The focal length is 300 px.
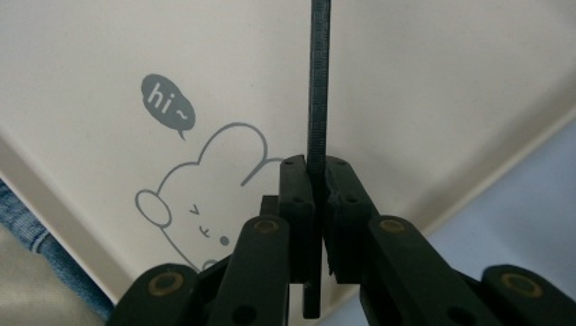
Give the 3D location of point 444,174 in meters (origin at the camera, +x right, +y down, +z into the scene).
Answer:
(0.060, 0.004, 0.112)

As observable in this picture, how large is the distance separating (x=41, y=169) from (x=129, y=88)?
7.0 centimetres

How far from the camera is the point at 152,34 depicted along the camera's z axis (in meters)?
0.131

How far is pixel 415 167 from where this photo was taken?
0.375 ft

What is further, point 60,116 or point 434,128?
point 60,116

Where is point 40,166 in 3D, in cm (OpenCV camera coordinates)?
(-13.1, 0.1, 15.5)

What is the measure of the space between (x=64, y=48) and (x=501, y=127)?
194 mm

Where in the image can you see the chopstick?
[318, 82]

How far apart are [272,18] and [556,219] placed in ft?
0.434

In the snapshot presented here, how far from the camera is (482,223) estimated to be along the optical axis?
11.3 cm

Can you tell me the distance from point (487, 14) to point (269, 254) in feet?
0.362

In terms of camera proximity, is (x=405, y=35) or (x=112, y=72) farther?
(x=112, y=72)

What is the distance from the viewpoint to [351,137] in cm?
11.8

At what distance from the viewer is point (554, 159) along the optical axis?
0.105 metres

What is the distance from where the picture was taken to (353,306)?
0.396ft

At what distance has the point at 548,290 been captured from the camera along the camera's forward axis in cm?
5.4

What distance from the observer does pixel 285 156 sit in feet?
0.411
